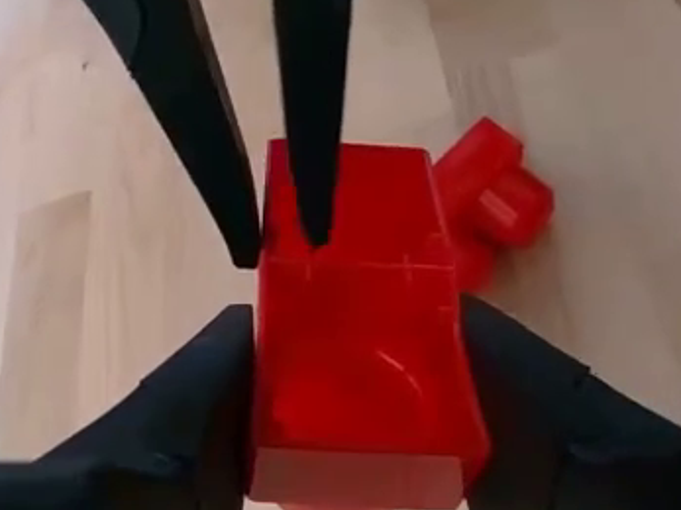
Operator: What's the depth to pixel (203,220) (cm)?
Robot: 29.5
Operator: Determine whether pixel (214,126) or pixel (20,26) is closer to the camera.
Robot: pixel (214,126)
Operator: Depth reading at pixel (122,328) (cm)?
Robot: 28.5
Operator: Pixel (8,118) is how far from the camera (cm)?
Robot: 36.9
